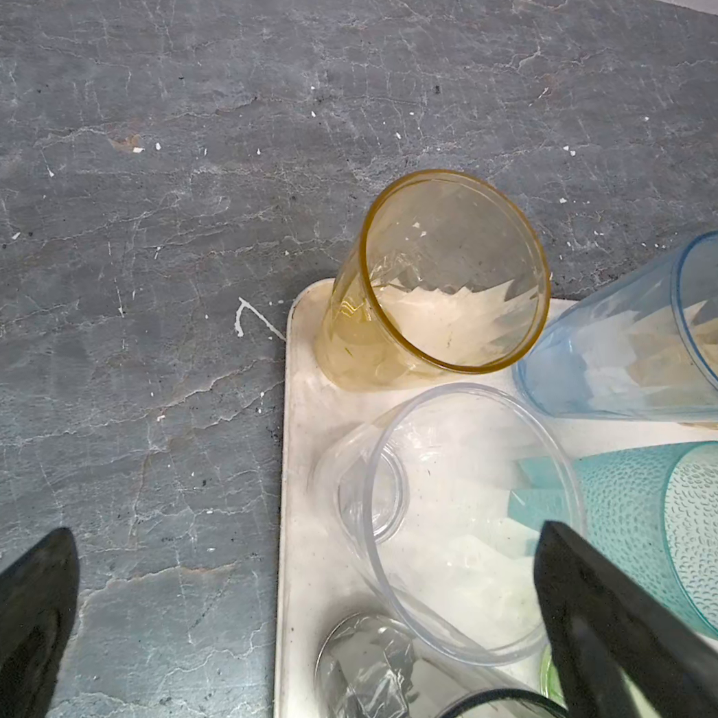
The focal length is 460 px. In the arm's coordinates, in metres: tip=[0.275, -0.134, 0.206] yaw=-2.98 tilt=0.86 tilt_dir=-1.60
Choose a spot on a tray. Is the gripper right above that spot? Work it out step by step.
Tray: pixel (325, 592)
Going straight down, the gripper lands at: (235, 515)
Offset right in the image ≈ 0.054 m
Offset up in the image ≈ -0.038 m
Image right, in the arm's axes = (cos(yaw), sin(yaw)) = (cos(-2.98), sin(-2.98)) = (-0.987, -0.161)
Image up, in the arm's axes = (-sin(yaw), cos(yaw)) = (0.161, -0.987)
Move = offset right · image right + offset up · image up = 0.054 · (-0.987, -0.161) + (-0.038) · (0.161, -0.987) = (-0.059, 0.029) m
Target = tip + move = (0.275, -0.134) + (-0.059, 0.029) = (0.216, -0.105) m
Distance to move = √((-0.059)² + 0.029²) = 0.066 m
Lined up (within 0.02 m)? 0.066 ≥ 0.02, so no
